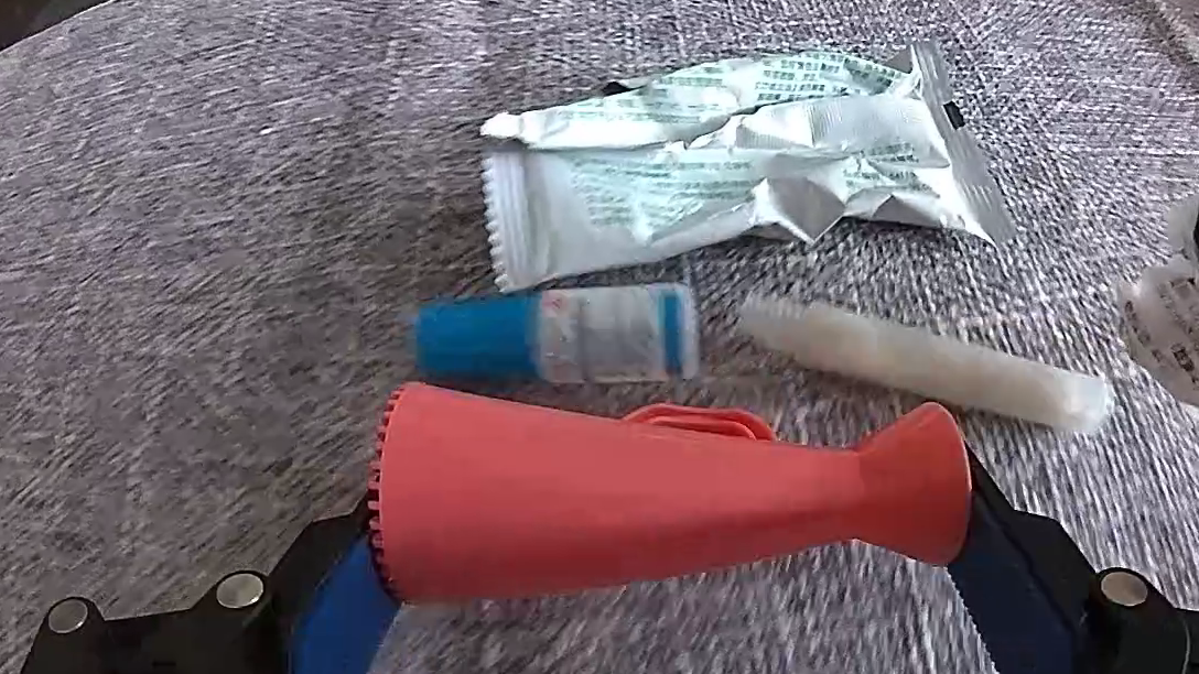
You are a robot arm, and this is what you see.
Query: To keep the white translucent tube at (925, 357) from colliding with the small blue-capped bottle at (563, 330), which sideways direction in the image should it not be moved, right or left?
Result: Left
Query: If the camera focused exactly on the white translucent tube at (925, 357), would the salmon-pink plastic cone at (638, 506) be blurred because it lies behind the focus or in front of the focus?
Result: In front of the focus
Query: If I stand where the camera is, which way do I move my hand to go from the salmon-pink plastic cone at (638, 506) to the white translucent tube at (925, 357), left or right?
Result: Right
